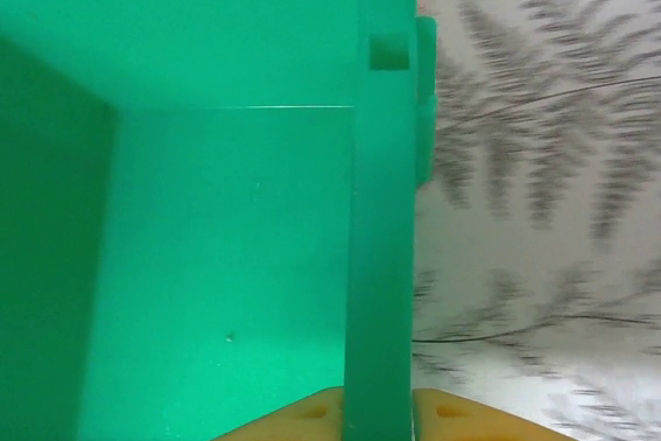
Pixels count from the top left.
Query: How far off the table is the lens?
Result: around 5.7 in
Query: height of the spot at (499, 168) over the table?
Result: around 0.0 in
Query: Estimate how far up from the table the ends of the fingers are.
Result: around 1.9 in
